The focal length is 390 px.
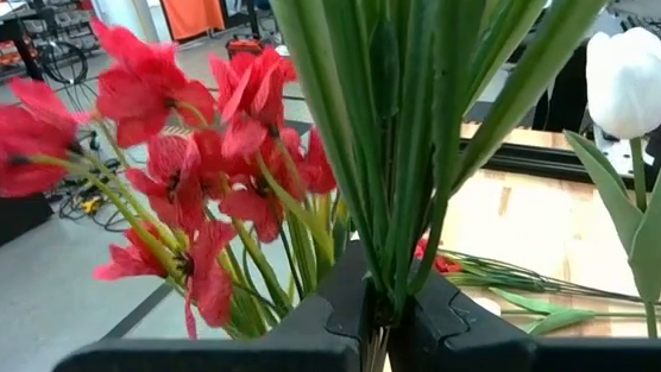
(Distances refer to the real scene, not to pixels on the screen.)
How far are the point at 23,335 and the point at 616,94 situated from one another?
2.00 m

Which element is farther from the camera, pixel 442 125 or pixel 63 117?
pixel 63 117

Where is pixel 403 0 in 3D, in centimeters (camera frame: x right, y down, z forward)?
(1.3, -3.3, 6.7)

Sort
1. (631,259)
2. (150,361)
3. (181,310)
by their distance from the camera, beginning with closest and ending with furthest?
(150,361), (631,259), (181,310)

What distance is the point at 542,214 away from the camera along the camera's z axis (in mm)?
553

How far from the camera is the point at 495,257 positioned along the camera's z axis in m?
0.49

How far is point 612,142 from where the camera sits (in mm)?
662

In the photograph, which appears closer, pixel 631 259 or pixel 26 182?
pixel 26 182

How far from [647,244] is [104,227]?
91.76 inches

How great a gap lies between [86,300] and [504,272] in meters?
1.76

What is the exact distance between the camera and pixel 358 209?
79 mm

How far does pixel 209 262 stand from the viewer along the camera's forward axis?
0.13 meters

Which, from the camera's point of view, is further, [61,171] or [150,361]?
[61,171]

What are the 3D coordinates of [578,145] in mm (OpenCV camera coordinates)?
(127, -21, 193)

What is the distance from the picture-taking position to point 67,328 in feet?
4.99

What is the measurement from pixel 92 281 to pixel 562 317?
1.90 meters

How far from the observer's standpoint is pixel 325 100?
0.238 ft

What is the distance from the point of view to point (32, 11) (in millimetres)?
2348

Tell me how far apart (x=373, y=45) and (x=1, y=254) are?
2.53 m

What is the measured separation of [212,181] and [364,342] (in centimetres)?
8.2

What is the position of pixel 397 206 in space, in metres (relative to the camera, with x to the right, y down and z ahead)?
(0.013, 0.004, 0.076)

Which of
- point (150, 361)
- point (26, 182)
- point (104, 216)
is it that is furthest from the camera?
point (104, 216)

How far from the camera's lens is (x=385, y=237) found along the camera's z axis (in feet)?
0.26
